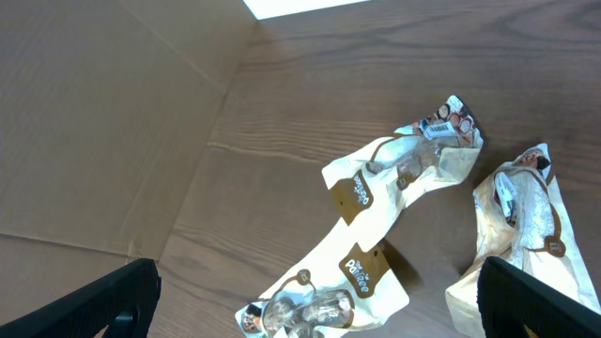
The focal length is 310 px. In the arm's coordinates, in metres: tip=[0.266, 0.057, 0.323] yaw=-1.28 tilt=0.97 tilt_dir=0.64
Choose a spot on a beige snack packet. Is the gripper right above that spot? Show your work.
Beige snack packet: at (418, 161)
Going straight down, the gripper lands at: (423, 301)
Offset right in the image ≈ 0.021 m
Offset up in the image ≈ 0.171 m
Image right, in the arm's axes = (cos(yaw), sin(yaw)) = (cos(-1.28), sin(-1.28)) = (0.287, -0.958)
Image up, in the arm's axes = (-sin(yaw), cos(yaw)) = (0.958, 0.287)
Move = offset right · image right + offset up · image up = 0.021 · (0.287, -0.958) + 0.171 · (0.958, 0.287) = (0.170, 0.029) m
Target = tip + move = (0.266, 0.057) + (0.170, 0.029) = (0.436, 0.086) m
Length of the move = √(0.170² + 0.029²) = 0.172 m
Lined up (within 0.02 m)? 0.172 ≥ 0.02, so no
